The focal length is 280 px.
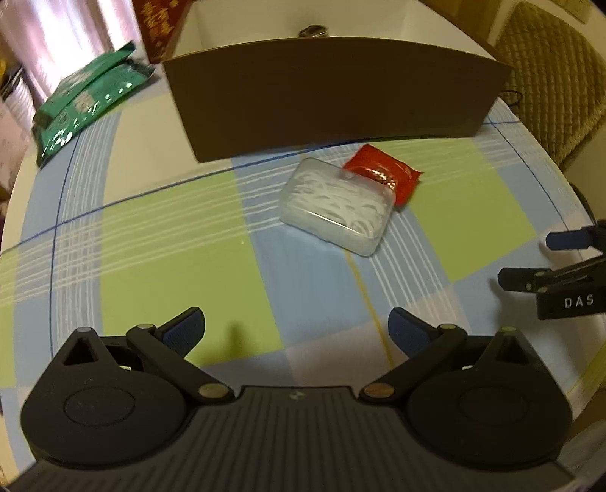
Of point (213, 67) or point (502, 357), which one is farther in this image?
point (213, 67)

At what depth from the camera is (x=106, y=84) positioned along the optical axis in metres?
0.306

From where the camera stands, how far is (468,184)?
0.846 ft

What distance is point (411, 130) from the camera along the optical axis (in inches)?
10.75

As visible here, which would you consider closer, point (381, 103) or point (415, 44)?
point (415, 44)

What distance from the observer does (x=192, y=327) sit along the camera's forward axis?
4.64 inches

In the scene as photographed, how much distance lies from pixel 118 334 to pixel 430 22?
53.1cm

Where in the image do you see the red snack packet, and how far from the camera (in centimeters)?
(382,175), 23.2 centimeters

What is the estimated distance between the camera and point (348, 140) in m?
0.277

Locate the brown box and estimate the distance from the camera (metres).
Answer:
[332, 90], 0.214 metres

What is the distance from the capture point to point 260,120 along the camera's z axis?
0.231 metres

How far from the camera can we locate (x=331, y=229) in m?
0.213

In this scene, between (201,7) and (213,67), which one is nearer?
(213,67)

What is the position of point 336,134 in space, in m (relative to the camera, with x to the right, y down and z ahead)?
(0.039, -0.106, 0.266)

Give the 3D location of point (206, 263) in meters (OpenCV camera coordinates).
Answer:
(-0.073, 0.018, 0.219)

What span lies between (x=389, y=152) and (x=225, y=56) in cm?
18.8

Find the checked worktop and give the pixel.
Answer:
[158, 235]

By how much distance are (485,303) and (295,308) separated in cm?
16.4

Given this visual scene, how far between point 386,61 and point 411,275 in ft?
0.585

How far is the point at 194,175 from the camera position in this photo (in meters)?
0.258
